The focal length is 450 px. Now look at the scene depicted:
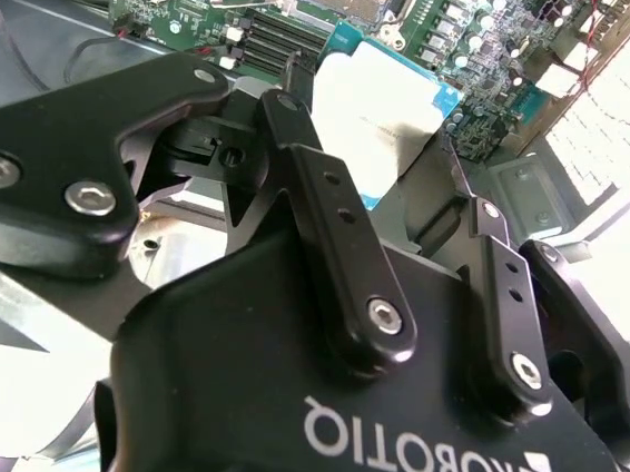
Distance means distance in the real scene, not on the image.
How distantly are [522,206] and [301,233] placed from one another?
0.818 ft

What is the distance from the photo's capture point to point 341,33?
125mm

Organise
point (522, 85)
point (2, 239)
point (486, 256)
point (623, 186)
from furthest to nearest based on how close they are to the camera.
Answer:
1. point (522, 85)
2. point (623, 186)
3. point (486, 256)
4. point (2, 239)

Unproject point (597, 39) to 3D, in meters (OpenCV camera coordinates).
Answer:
(0.181, -0.126, 0.282)

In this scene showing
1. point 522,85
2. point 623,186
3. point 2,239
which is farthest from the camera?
point 522,85

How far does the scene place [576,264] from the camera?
24.5cm

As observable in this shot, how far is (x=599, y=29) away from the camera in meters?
0.28

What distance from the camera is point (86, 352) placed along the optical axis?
0.205ft

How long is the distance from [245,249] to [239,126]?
4.1cm

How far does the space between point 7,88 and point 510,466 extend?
0.28 m

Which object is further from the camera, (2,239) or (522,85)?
(522,85)

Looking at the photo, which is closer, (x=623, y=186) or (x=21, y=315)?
(x=21, y=315)

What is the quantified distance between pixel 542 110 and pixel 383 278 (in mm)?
310

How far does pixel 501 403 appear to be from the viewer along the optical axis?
64mm

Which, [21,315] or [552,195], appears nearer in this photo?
[21,315]

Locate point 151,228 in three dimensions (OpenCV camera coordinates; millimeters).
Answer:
(-161, -7, 437)

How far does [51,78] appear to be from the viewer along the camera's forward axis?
24.8cm

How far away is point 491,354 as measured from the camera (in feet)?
0.22

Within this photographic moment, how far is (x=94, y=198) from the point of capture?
63 mm

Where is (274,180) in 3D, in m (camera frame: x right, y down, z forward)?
(-0.008, -0.011, 0.088)

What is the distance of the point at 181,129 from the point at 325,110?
0.05 metres

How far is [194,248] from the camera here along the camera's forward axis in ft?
1.40

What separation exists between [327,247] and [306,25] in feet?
0.89
